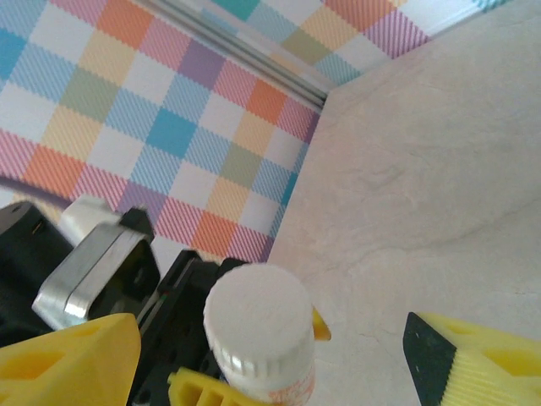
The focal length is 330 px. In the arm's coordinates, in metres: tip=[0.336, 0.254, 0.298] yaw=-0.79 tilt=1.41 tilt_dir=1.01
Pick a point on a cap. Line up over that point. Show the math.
Cap: at (258, 317)
Spot straight below the gripper: right of the picture
Error right in the picture ≈ -0.024 m
Error up in the picture ≈ 0.018 m
Picture right, in the arm's axes = (cos(yaw), sin(yaw)) = (cos(-0.79), sin(-0.79)) = (0.704, -0.710)
Picture up, in the arm's axes = (-sin(yaw), cos(yaw)) = (0.710, 0.704)
Move = error right × picture right + error up × picture up = -0.024 × (0.704, -0.710) + 0.018 × (0.710, 0.704) = (-0.004, 0.030) m
Target = tip + move = (0.336, 0.254) + (-0.004, 0.030) = (0.332, 0.284) m
Length of the move = √((-0.004)² + 0.030²) = 0.030 m
Lined up before moving (within 0.02 m)? 0.030 ≥ 0.02, so no
